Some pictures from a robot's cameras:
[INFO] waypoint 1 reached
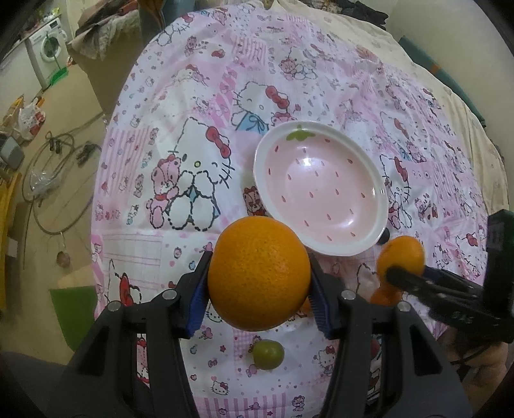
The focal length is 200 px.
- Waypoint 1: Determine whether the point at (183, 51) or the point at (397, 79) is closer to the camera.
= point at (183, 51)
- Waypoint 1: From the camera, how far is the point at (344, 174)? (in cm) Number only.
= 27.8
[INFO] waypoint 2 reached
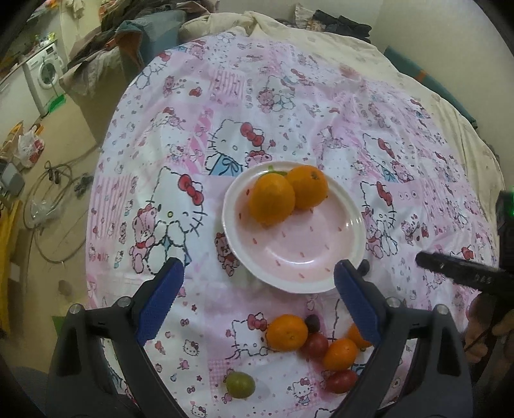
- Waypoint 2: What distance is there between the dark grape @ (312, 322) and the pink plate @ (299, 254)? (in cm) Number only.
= 9.0
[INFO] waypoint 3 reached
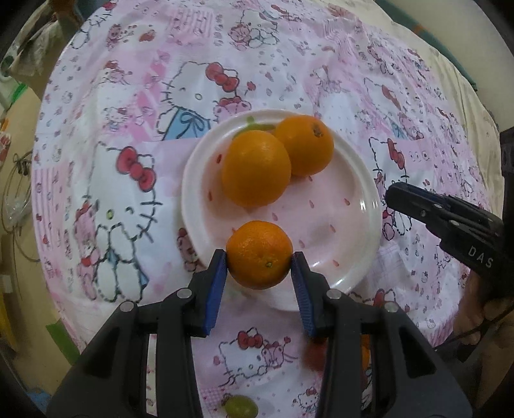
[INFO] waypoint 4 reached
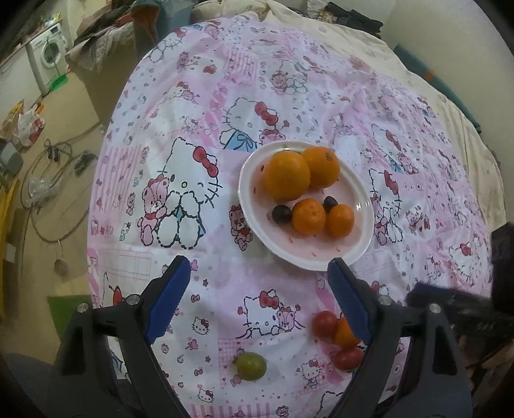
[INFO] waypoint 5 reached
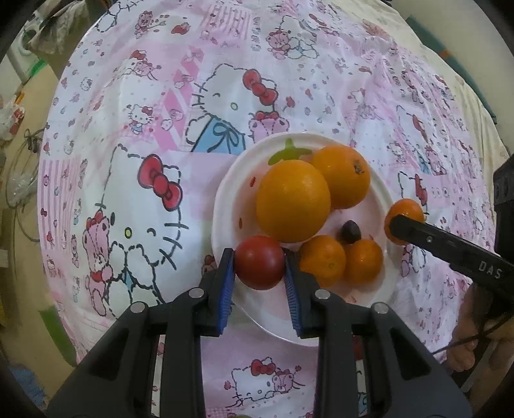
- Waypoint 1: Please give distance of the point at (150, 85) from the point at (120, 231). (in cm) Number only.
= 24.3
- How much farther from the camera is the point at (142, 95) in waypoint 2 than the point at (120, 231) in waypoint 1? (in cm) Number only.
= 10.3
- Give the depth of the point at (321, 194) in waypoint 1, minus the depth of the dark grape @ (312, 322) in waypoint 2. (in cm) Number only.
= 6.3
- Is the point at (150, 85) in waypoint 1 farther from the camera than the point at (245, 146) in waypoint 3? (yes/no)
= Yes
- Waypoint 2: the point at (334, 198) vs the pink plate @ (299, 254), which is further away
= point at (334, 198)
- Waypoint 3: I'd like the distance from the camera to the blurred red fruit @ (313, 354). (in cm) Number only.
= 14.7
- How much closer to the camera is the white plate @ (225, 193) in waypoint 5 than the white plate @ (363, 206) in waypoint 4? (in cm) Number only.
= 12.0
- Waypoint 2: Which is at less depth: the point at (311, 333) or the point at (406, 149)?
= point at (311, 333)
